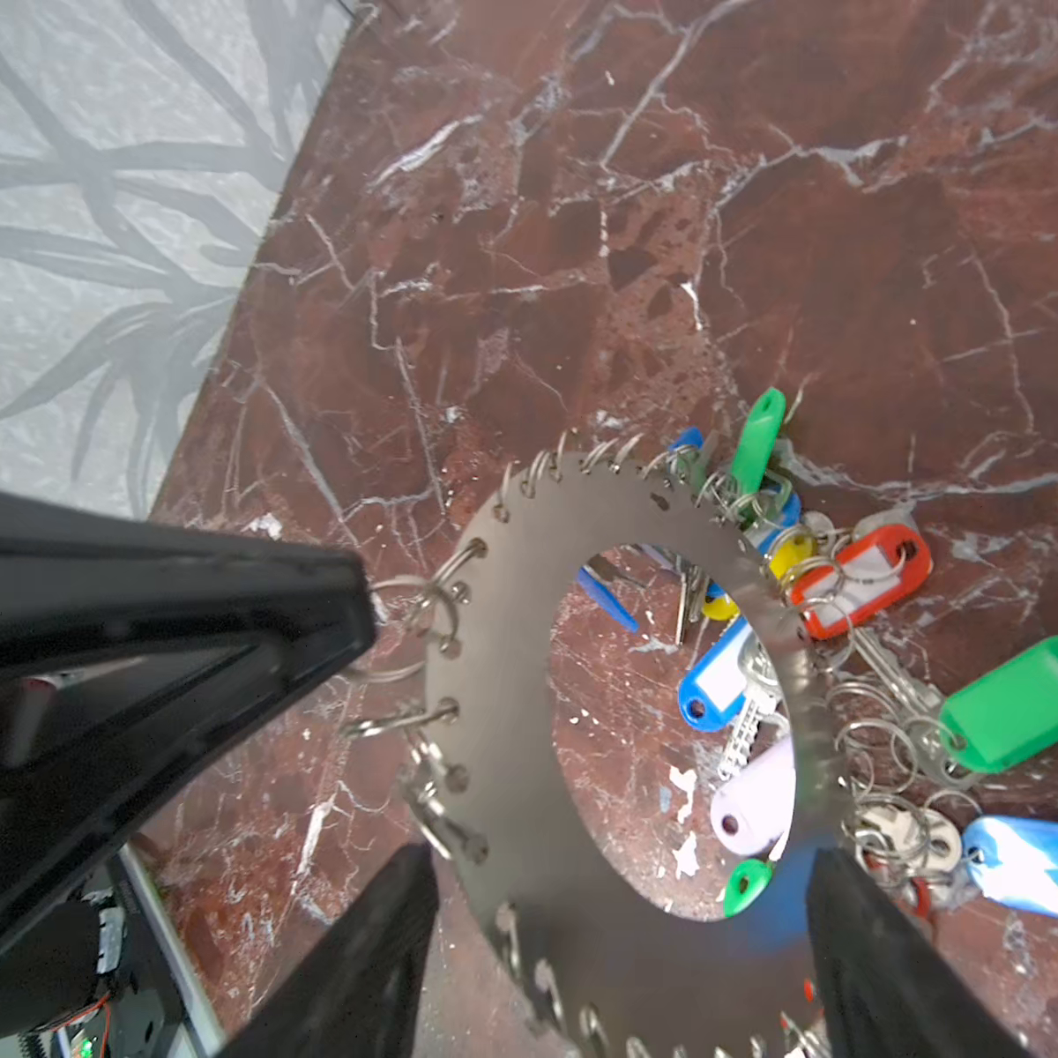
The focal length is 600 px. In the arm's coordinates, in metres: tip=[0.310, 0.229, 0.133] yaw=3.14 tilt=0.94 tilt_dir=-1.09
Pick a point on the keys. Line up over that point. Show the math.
Keys: at (1030, 704)
Where the gripper would land: (816, 809)
Offset right in the picture ≈ 0.064 m
Offset up in the picture ≈ 0.027 m
Picture right, in the arm's axes = (cos(yaw), sin(yaw)) = (cos(3.14), sin(3.14)) = (-1.000, 0.002)
Picture up, in the arm's axes = (-sin(yaw), cos(yaw)) = (-0.002, -1.000)
Move = offset right × picture right + offset up × picture up = 0.064 × (-1.000, 0.002) + 0.027 × (-0.002, -1.000) = (-0.064, -0.027) m
Target = tip + move = (0.310, 0.229) + (-0.064, -0.027) = (0.246, 0.202) m
Distance to move = √((-0.064)² + (-0.027)²) = 0.069 m
Already lined up (within 0.02 m)? 0.069 ≥ 0.02, so no
